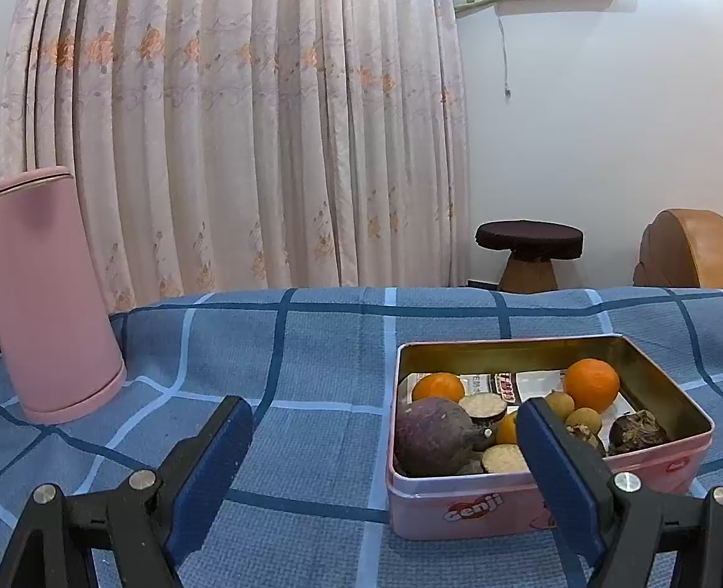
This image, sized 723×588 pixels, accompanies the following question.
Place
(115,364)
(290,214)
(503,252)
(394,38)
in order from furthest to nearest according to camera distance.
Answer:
(503,252) → (394,38) → (290,214) → (115,364)

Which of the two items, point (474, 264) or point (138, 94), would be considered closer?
point (138, 94)

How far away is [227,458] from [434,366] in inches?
9.38

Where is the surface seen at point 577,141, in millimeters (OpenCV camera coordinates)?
(1344, -967, 1993)

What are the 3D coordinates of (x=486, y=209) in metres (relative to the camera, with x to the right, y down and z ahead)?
(0.854, -0.584, 2.490)

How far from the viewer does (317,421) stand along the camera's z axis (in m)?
0.28

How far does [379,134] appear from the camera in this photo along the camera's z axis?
165.3 centimetres

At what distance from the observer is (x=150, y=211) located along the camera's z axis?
913mm

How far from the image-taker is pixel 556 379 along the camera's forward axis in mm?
292

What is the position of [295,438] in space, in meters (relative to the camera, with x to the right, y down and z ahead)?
(-0.049, 0.106, 0.264)

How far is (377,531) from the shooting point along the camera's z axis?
0.18 meters

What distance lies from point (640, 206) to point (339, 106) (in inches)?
74.14

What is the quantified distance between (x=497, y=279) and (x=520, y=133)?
3.365 ft

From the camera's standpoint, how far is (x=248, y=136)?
1123 mm

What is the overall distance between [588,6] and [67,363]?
2853 mm

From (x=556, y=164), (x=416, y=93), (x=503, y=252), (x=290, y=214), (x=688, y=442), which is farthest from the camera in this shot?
(x=503, y=252)

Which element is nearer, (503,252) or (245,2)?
(245,2)

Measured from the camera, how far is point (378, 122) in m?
1.64

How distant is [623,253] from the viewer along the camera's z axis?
2.02 m

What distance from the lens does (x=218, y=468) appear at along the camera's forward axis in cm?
8.2

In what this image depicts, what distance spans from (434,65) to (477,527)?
2.33 metres

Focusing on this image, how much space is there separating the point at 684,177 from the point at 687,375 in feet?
7.43

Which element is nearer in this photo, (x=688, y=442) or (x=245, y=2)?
(x=688, y=442)
